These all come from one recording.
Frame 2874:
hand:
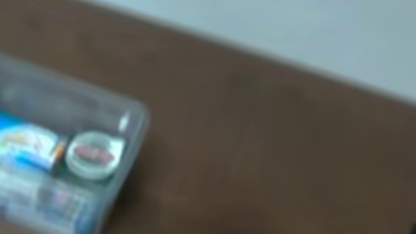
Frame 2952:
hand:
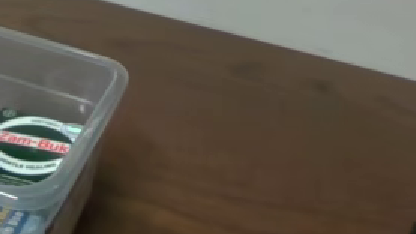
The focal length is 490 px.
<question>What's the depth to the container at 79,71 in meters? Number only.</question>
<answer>0.309</answer>
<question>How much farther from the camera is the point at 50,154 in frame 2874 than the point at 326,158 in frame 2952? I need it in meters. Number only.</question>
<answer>0.074</answer>
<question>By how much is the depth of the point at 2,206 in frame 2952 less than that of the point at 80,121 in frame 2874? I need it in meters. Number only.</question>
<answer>0.346</answer>
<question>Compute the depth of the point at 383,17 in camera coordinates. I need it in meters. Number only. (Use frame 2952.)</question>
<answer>0.589</answer>
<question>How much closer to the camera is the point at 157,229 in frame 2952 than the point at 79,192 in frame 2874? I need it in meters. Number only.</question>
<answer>0.097</answer>
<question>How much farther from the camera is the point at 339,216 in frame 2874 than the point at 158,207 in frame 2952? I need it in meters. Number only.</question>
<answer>0.257</answer>
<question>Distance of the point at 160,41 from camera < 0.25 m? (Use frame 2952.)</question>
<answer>no</answer>
